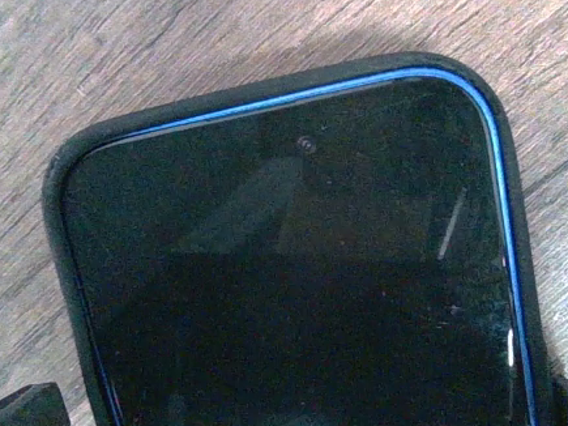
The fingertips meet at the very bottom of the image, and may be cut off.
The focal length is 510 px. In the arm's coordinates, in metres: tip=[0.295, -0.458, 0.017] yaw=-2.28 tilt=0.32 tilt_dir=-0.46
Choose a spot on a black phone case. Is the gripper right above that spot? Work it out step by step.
Black phone case: at (110, 130)
Where the gripper would land: (303, 411)
Error right in the image ~ -0.030 m
Error up in the image ~ 0.052 m
Image right, in the arm's axes = (cos(yaw), sin(yaw)) = (cos(-2.28), sin(-2.28)) = (-0.651, -0.759)
Image up, in the arm's axes = (-sin(yaw), cos(yaw)) = (0.759, -0.651)
Move = error right * image right + error up * image up = -0.030 * (-0.651, -0.759) + 0.052 * (0.759, -0.651) = (0.059, -0.011) m
New position = tip + move = (0.295, -0.458) + (0.059, -0.011) = (0.354, -0.469) m
Length of the move = sqrt(0.059**2 + (-0.011)**2) = 0.060 m
Lined up (within 0.02 m)? 0.060 >= 0.02, so no
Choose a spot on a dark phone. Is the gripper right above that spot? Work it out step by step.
Dark phone: at (293, 254)
Where the gripper would land: (303, 411)
Error right in the image ~ -0.001 m
Error up in the image ~ 0.032 m
Image right, in the arm's axes = (cos(yaw), sin(yaw)) = (cos(-2.28), sin(-2.28)) = (-0.651, -0.759)
Image up, in the arm's axes = (-sin(yaw), cos(yaw)) = (0.759, -0.651)
Move = error right * image right + error up * image up = -0.001 * (-0.651, -0.759) + 0.032 * (0.759, -0.651) = (0.025, -0.020) m
New position = tip + move = (0.295, -0.458) + (0.025, -0.020) = (0.320, -0.478) m
Length of the move = sqrt(0.025**2 + (-0.020)**2) = 0.032 m
Lined up (within 0.02 m)? 0.032 >= 0.02, so no
